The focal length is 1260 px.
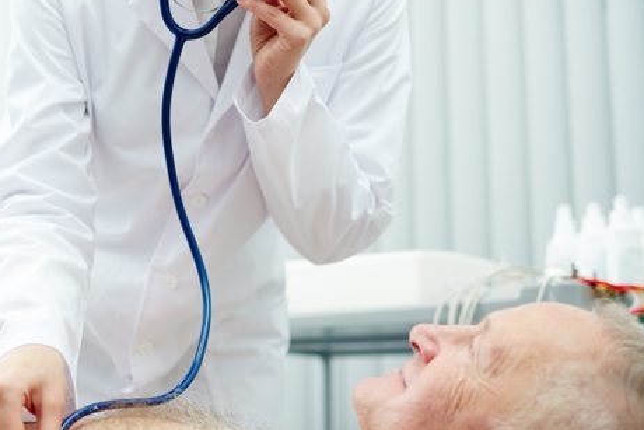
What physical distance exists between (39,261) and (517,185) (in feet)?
5.12

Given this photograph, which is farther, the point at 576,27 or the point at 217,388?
the point at 576,27

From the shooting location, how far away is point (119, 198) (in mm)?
1528

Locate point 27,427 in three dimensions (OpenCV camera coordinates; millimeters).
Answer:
(-268, 194, 1146)

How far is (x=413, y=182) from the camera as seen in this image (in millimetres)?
2794

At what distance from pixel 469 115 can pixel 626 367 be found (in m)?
1.61

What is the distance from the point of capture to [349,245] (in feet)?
4.88

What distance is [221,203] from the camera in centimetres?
150

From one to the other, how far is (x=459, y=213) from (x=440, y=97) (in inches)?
10.3

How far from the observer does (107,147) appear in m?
1.52

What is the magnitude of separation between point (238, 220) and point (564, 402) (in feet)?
1.64

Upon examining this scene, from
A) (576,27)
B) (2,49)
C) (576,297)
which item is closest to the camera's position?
(576,297)

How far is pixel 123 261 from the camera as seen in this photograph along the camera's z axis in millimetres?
1511

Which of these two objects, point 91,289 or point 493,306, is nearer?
point 91,289

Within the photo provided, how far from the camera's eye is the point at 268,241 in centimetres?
162

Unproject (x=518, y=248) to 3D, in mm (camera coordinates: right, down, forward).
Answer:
(395, 66, 2640)

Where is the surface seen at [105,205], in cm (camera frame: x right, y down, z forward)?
(-26, -1, 153)

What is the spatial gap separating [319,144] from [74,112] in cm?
30

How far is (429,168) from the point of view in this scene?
2767 millimetres

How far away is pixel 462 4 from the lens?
2757 millimetres

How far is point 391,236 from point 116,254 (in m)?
1.35

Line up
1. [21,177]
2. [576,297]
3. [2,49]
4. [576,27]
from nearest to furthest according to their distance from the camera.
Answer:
[21,177] → [576,297] → [576,27] → [2,49]

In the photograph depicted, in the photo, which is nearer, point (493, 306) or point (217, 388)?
point (217, 388)
